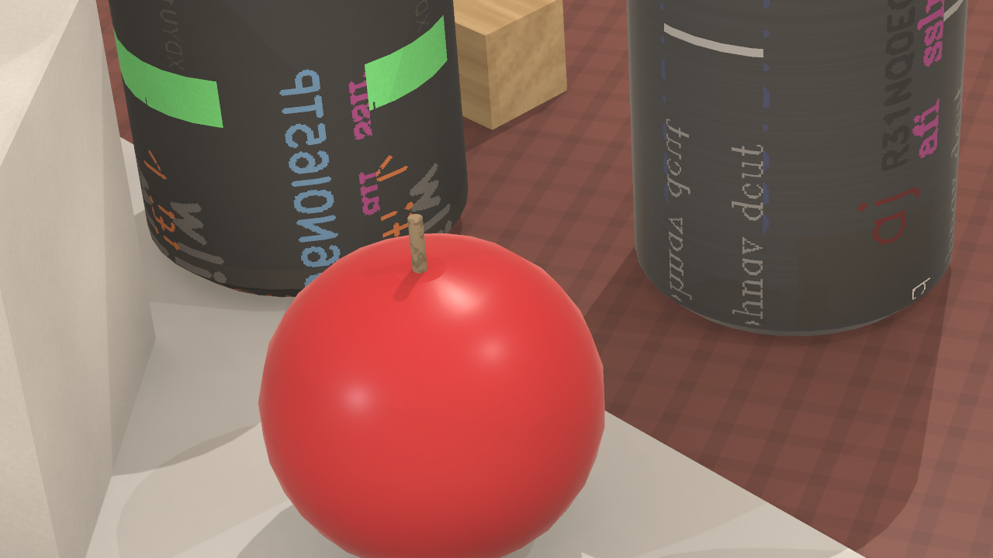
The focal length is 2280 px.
Q1. Does the block at <508, 56> sit beyond the 40 centimetres mark from the camera? (Y/N)
A1. Y

Q2. Is point <312, 5> or is point <417, 234> the farther one from the camera? Reply in plain English.
A2. Point <312, 5> sits farther back.

Q3. How far off is point <717, 43> from the block at <508, 56>? Roughly is fine. Reply in plain English.
A3. Just about 11 centimetres.

Q4. For this image, determine the depth of point <70, 428>. Roughly is fine. Reply in plain English.
A4. The depth is 40 centimetres.

